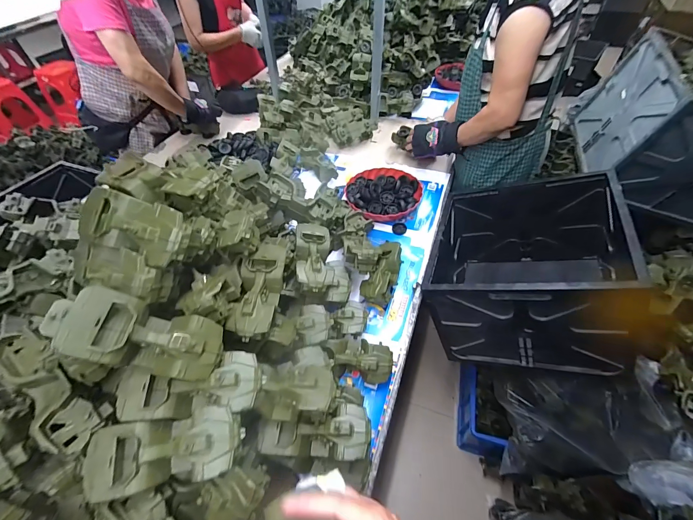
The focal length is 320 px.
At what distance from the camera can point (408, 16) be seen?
1.618m

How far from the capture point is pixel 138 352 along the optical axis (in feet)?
1.319

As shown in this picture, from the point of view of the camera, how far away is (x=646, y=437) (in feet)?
2.589

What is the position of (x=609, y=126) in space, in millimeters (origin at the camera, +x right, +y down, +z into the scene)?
(831, -420, 997)

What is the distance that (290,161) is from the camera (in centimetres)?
114.7

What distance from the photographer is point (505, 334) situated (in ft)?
2.639

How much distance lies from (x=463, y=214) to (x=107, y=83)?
4.489 ft

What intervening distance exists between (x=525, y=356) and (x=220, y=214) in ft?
2.658

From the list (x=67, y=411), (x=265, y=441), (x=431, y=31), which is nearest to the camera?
(x=67, y=411)

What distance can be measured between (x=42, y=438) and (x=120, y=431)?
0.250 ft

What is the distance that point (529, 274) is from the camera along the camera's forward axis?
112.3cm

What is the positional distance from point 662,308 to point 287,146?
1216mm

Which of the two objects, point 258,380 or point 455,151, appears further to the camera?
point 455,151

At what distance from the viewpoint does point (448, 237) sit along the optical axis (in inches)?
40.82

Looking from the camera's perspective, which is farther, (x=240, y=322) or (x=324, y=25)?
(x=324, y=25)

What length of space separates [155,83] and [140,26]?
0.594ft

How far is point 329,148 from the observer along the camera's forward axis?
1.268m

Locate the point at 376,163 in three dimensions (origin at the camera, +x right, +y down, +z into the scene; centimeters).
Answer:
(11.5, -36.5, 118.9)

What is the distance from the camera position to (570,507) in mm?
847

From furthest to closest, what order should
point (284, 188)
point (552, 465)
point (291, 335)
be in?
point (552, 465), point (284, 188), point (291, 335)

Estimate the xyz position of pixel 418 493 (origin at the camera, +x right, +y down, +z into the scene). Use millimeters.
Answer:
(285, 921, 1246)

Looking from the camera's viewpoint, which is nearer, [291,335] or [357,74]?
[291,335]

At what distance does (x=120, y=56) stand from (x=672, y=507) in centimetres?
186.1
